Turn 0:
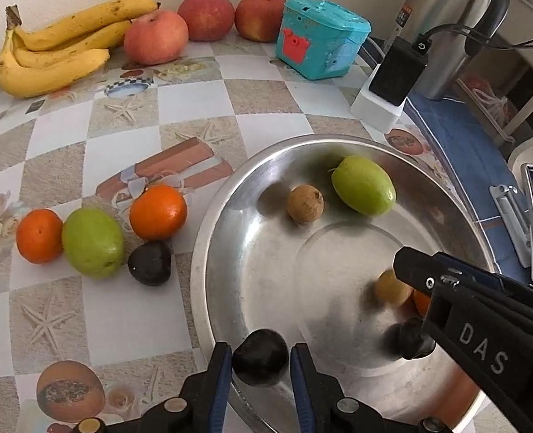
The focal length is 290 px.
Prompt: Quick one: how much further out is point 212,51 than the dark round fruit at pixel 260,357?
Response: 0.203 m.

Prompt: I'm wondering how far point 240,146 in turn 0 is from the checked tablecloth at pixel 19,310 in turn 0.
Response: 0.209 m.

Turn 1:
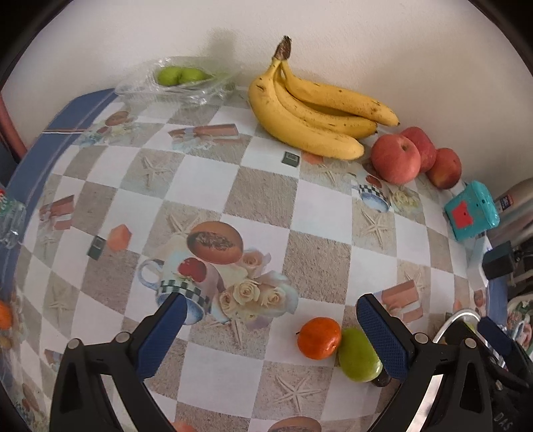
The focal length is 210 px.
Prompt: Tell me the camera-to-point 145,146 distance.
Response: 0.209 m.

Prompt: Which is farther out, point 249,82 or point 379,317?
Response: Point 249,82.

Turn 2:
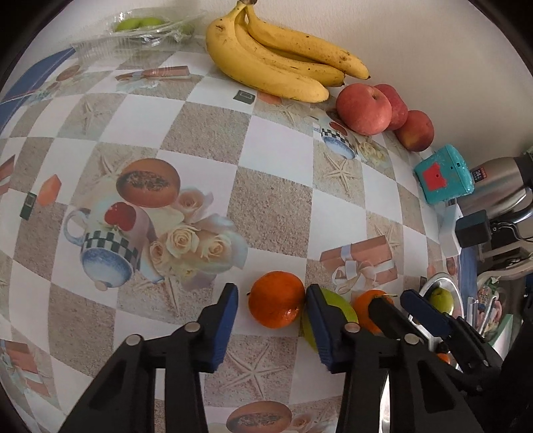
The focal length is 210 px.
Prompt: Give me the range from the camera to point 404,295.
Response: 0.148 m.

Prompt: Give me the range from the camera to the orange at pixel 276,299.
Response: 0.111 m.

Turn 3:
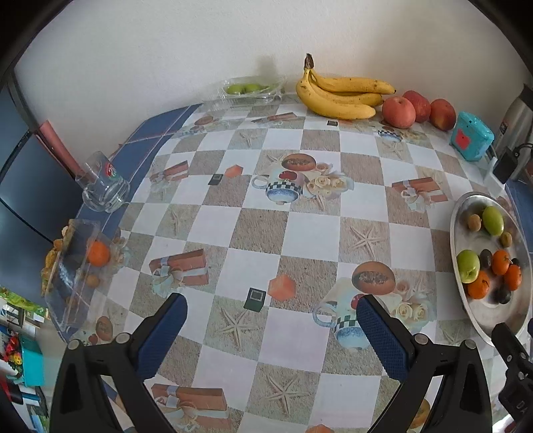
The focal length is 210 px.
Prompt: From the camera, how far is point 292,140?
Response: 0.326 m.

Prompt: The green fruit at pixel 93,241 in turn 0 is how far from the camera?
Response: 0.139 m.

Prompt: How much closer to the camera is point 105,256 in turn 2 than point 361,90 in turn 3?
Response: 0.217 m.

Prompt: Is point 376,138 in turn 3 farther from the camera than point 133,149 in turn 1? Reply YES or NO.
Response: YES.

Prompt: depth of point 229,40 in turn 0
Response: 0.334 m.

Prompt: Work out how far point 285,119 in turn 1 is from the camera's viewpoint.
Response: 0.215 m.

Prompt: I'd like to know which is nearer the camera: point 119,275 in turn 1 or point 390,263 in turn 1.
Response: Point 119,275 in turn 1.

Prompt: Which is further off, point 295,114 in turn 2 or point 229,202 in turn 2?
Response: Point 295,114 in turn 2.

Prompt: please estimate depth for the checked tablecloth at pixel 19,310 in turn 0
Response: 0.136 m.

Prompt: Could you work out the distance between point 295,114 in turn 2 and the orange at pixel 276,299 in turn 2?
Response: 0.186 m.

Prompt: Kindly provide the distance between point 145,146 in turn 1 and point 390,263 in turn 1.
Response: 0.330 m.

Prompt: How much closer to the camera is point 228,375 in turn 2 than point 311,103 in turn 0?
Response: 0.164 m.

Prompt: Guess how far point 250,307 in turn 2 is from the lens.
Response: 0.117 m.

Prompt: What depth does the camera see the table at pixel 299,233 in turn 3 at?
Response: 0.244 m.

